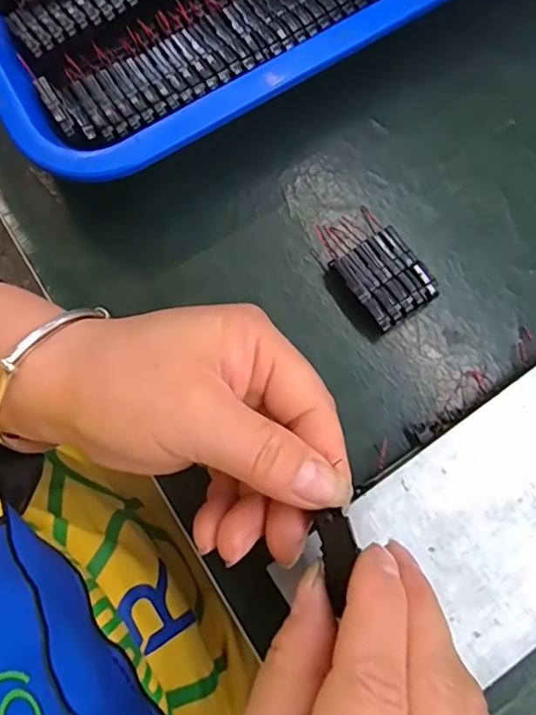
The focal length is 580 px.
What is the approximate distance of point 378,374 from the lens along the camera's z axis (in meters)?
0.264

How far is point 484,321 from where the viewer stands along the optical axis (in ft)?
0.872

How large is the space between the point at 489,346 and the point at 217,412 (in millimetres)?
141

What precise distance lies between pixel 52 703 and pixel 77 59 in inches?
10.62

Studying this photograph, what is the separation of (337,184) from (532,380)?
12.2cm

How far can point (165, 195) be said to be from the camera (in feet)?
0.907

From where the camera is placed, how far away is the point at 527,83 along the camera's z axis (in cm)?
28.0

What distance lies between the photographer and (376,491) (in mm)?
241

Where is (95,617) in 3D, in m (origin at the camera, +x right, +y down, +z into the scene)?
(-0.071, 0.102, 0.243)

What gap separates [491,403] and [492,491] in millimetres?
34

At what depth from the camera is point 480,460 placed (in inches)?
9.54

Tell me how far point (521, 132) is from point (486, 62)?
4.1cm

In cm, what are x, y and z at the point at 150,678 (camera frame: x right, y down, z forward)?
(-5.0, 12.9, 25.3)

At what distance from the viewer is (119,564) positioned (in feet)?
0.919

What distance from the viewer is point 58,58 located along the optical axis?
0.259 m

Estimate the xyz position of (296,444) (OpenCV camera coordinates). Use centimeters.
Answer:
(0.9, 2.6, 19.3)

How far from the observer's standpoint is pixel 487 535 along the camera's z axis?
238 millimetres

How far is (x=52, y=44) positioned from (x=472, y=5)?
8.26 inches
